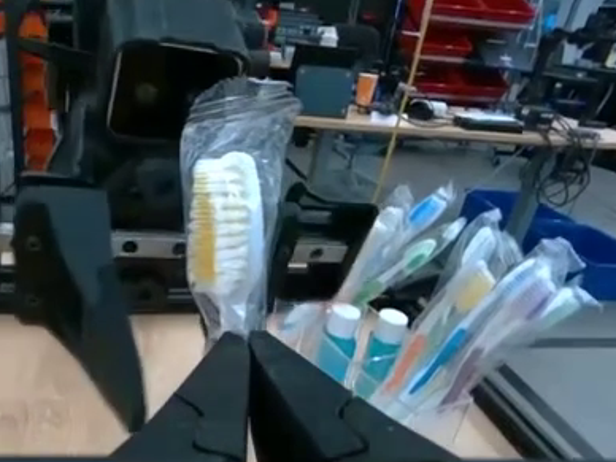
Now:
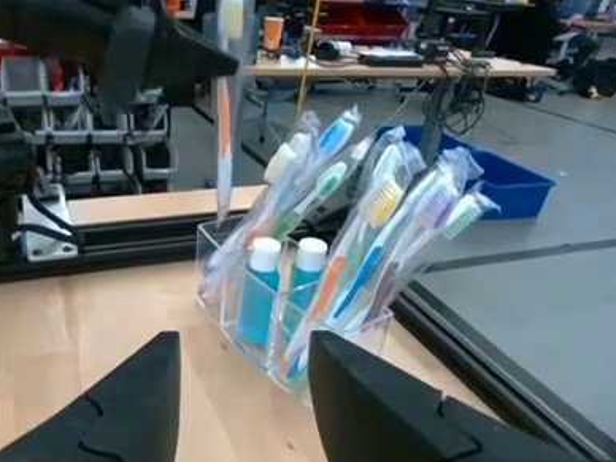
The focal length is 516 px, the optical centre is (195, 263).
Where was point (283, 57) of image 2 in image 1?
[374, 113]
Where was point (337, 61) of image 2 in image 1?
[430, 121]
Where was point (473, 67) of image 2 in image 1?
[580, 137]
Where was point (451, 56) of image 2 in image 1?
[556, 124]
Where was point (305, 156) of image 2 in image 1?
[395, 229]
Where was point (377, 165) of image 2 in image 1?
[468, 247]
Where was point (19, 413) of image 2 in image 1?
[90, 443]
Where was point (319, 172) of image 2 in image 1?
[407, 245]
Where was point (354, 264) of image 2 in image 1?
[436, 343]
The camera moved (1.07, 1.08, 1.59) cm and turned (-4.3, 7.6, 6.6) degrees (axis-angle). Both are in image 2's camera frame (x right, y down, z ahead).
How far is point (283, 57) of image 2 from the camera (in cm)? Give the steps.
Match in image 1: (374, 113)
Lens distortion: small
Corrected for the turn = (374, 113) rotated by (4.3, -7.6, -6.6) degrees = (284, 60)
Shift in y = 60 - 57 = 3 px, too small to triangulate
Depth ≈ 215.8 cm
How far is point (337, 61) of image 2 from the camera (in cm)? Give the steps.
Match in image 1: (430, 121)
Lens distortion: small
Corrected for the turn = (430, 121) rotated by (4.3, -7.6, -6.6) degrees = (337, 64)
Shift in y = 64 - 61 = 3 px, too small to triangulate
Depth ≈ 223.1 cm
